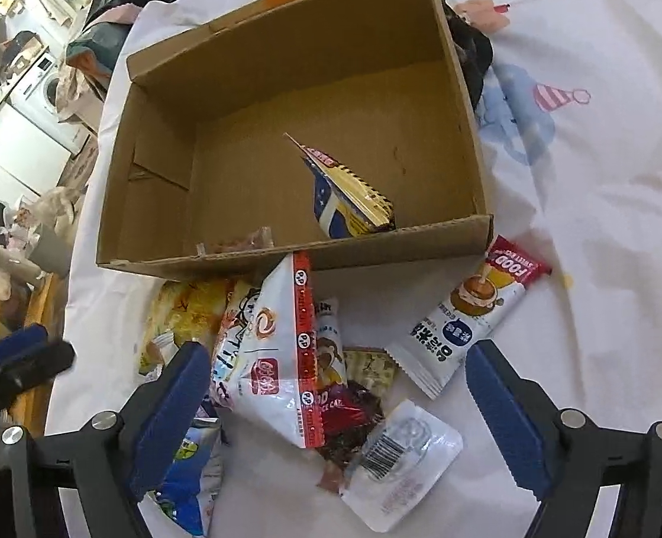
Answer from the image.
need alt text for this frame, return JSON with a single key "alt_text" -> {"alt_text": "Robot grippers over a white cloth with assorted snack packets scattered in front of an open cardboard box"}
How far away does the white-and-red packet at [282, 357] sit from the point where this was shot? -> about 17.6 cm
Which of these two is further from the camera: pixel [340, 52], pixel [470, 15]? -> pixel [470, 15]
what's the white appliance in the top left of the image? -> a front-loading washing machine
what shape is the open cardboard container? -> rectangular, open-topped
